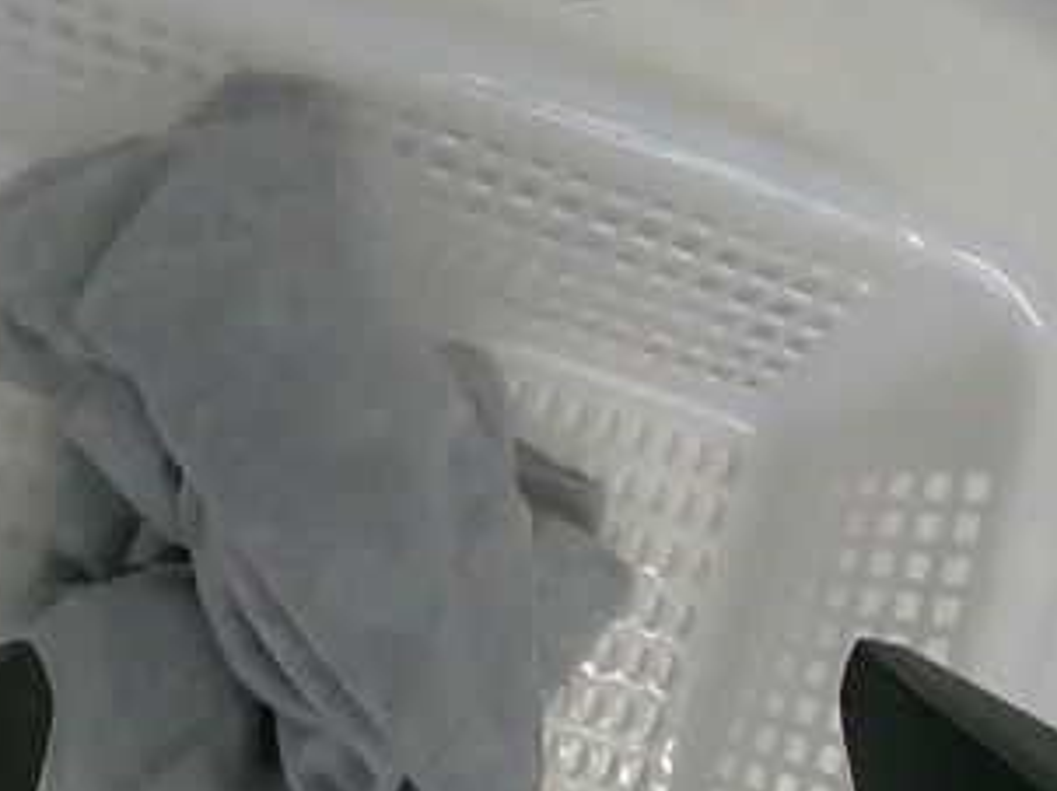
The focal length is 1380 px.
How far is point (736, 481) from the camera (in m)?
0.408
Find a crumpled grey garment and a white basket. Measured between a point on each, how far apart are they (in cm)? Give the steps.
Crumpled grey garment: pixel (309, 565), depth ≈ 32.3 cm
White basket: pixel (974, 323), depth ≈ 32.4 cm
Gap in the image plane ≈ 16.7 cm
Depth gap = 32.4 − 32.3 = 0.1 cm
Straight-line distance = √(gap in the image plane² + depth gap²) = √(16.7² + 0.1²) = 16.7 cm
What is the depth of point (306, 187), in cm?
31.9
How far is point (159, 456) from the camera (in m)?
0.330
